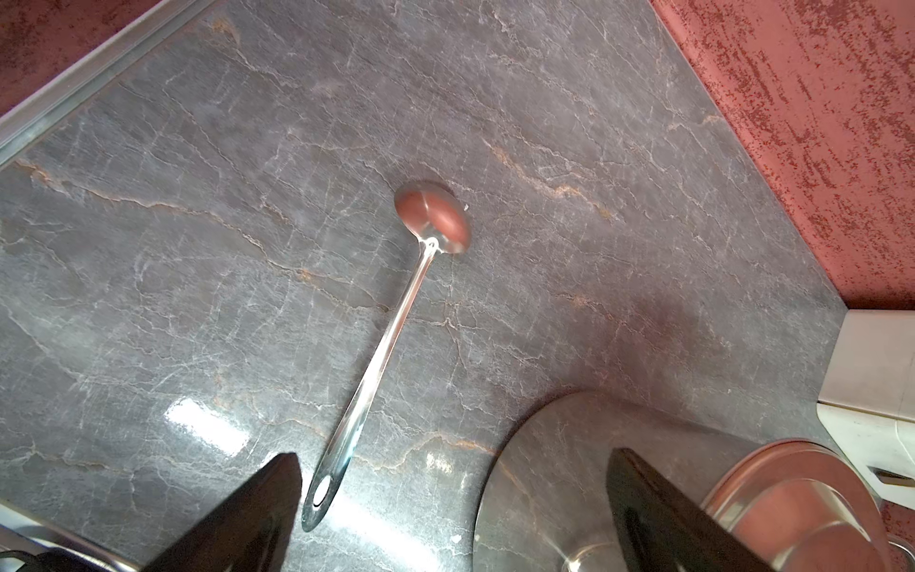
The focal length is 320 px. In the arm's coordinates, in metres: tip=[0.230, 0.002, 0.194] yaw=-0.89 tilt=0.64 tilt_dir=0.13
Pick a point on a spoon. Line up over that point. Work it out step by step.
Spoon: at (385, 336)
Going straight down, the gripper lands at: (374, 364)
Offset right in the picture ~ 0.009 m
Offset up in the picture ~ 0.020 m
Picture right, in the arm's axes = (cos(yaw), sin(yaw)) = (cos(-0.89), sin(-0.89)) = (0.629, -0.777)
Picture up, in the arm's axes = (-sin(yaw), cos(yaw)) = (0.777, 0.629)
Move = offset right * picture right + offset up * picture up = 0.009 * (0.629, -0.777) + 0.020 * (0.777, 0.629) = (0.021, 0.006) m
Target = tip + move = (0.230, 0.002) + (0.021, 0.006) = (0.251, 0.008) m
Length of the move = sqrt(0.021**2 + 0.006**2) = 0.022 m
Lined up before the move (within 0.02 m)? 0.022 >= 0.02, so no
